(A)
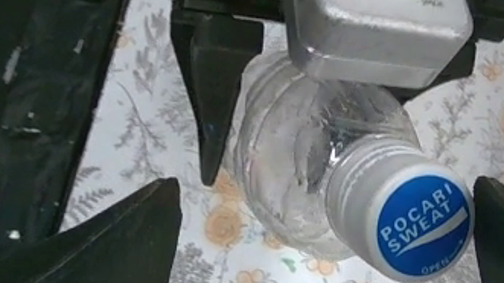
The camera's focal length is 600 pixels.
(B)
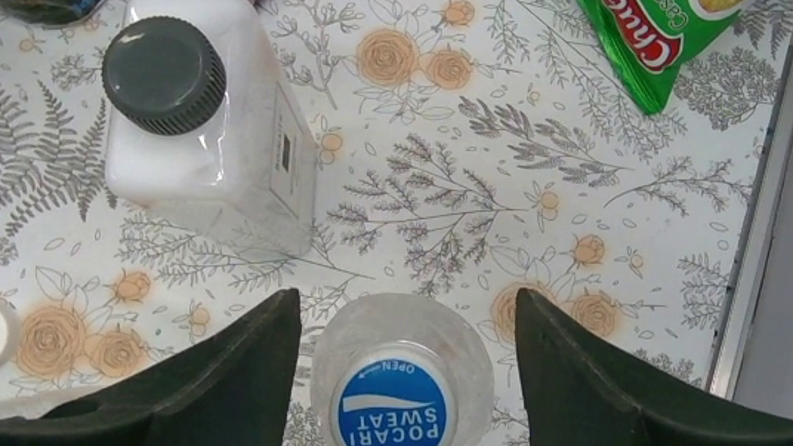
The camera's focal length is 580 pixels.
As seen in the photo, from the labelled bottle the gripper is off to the right.
